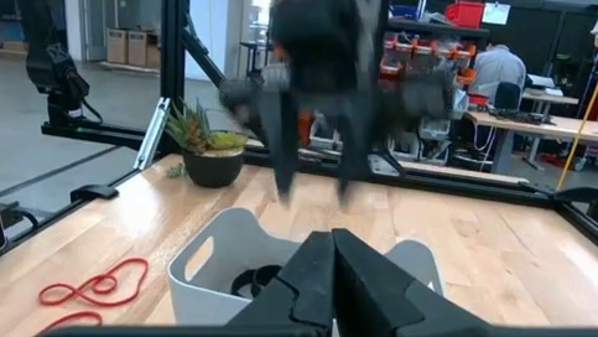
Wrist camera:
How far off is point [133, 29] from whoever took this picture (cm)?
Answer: 472.5 centimetres
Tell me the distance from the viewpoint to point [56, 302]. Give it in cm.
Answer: 34.2 centimetres
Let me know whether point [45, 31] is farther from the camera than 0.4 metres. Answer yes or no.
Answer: yes
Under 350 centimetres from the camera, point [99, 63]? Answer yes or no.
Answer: no
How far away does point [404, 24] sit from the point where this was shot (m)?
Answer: 2.172 metres
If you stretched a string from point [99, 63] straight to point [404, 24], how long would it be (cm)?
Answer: 401.7 centimetres
